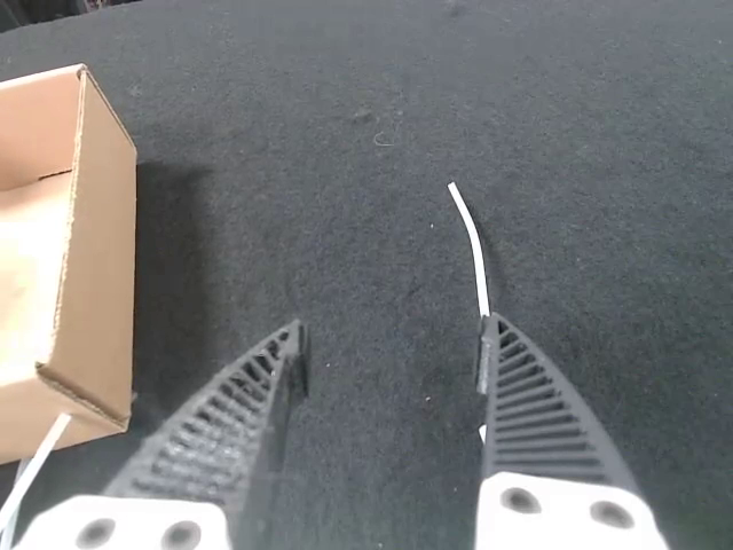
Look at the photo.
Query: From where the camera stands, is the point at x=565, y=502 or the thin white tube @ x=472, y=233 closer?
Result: point at x=565, y=502
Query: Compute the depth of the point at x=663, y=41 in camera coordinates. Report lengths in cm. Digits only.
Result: 29.4
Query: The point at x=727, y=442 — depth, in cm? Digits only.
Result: 17.0
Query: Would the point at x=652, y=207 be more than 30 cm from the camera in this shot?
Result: No.
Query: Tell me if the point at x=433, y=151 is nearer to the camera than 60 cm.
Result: Yes.
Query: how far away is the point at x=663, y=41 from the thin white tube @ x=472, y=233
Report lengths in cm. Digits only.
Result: 17.9
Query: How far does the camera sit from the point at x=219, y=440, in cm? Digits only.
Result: 9.3
